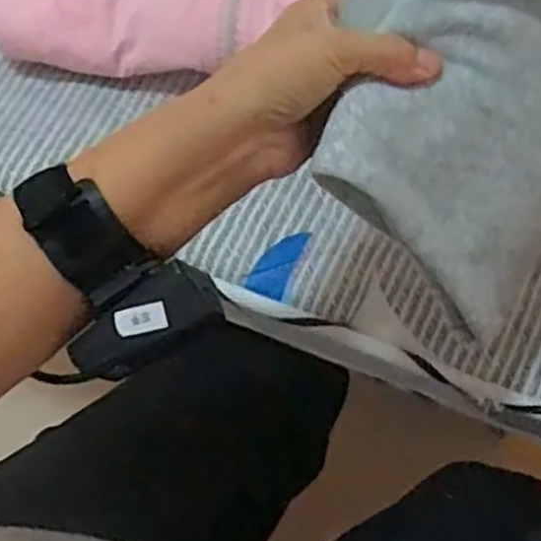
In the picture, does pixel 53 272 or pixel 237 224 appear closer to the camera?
pixel 53 272

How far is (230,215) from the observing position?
1.797 ft

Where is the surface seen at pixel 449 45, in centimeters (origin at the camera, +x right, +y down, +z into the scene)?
(8.4, -10.4, 37.0)

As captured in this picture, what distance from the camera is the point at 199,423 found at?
59.3 centimetres

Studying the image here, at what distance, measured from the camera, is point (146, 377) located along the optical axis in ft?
1.90

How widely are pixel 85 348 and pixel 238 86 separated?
14.1 cm

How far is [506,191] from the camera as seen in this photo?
1.298ft

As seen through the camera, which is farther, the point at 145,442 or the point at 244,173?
the point at 145,442

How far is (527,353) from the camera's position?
0.49 m

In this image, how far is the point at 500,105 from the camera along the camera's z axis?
377 millimetres

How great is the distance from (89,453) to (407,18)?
377 mm

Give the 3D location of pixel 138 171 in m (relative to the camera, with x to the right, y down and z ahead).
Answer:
(-0.059, -0.043, 0.358)

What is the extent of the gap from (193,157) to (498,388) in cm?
25.1

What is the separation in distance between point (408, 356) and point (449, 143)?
0.562ft

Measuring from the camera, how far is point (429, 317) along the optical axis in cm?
50.8

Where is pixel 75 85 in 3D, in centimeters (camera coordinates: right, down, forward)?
(-14.5, -13.7, 60.7)

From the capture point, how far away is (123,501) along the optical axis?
579 millimetres

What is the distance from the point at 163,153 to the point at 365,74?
0.10 meters

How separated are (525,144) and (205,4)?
280mm

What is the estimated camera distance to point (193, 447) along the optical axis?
1.948ft

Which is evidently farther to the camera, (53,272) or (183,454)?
(183,454)
